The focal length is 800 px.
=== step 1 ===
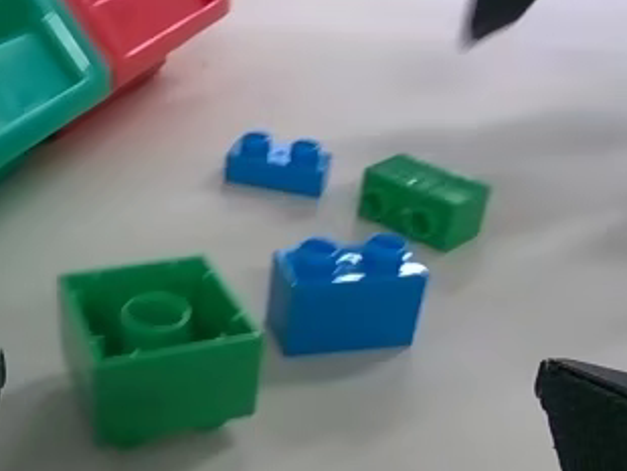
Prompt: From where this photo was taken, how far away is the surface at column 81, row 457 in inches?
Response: around 5.5 inches

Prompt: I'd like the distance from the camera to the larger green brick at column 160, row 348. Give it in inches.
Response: around 5.6 inches

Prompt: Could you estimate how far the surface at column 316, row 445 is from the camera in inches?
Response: around 6.0 inches

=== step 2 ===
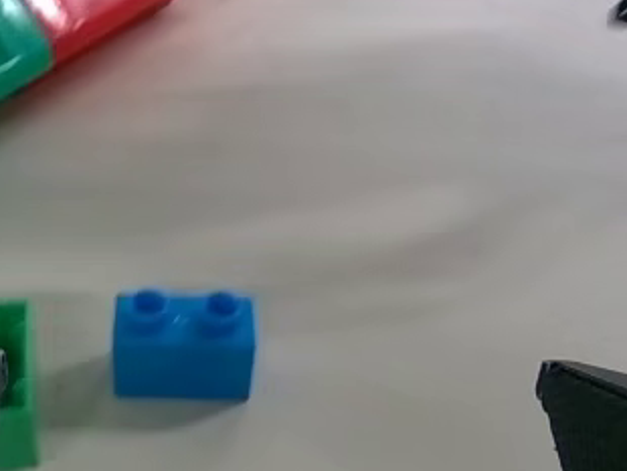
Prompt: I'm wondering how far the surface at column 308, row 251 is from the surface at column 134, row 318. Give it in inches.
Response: around 2.7 inches

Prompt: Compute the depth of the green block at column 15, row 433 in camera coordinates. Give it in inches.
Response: around 5.7 inches

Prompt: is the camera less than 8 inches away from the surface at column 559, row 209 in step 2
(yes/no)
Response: no

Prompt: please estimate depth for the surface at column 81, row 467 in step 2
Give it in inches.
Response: around 6.3 inches

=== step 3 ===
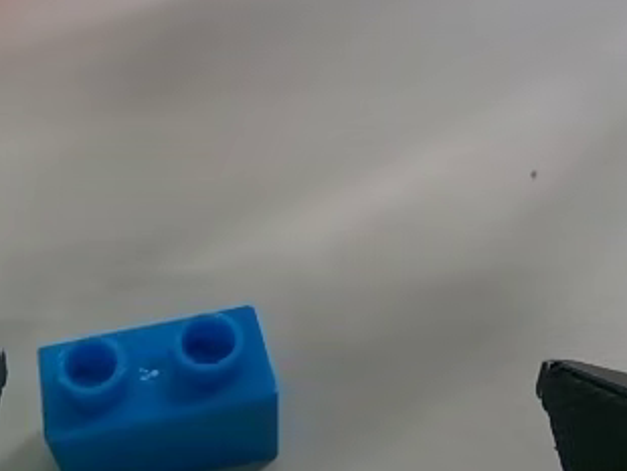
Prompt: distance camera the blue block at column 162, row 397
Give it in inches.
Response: around 3.9 inches

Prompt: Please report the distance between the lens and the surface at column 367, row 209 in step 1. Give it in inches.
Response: around 9.7 inches

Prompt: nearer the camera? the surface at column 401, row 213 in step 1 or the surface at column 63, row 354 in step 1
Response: the surface at column 63, row 354 in step 1

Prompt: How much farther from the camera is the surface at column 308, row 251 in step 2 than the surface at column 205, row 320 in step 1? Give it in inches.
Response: 2.4 inches

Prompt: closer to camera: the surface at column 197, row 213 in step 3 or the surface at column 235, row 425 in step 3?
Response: the surface at column 235, row 425 in step 3

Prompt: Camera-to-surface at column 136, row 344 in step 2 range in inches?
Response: around 6.5 inches

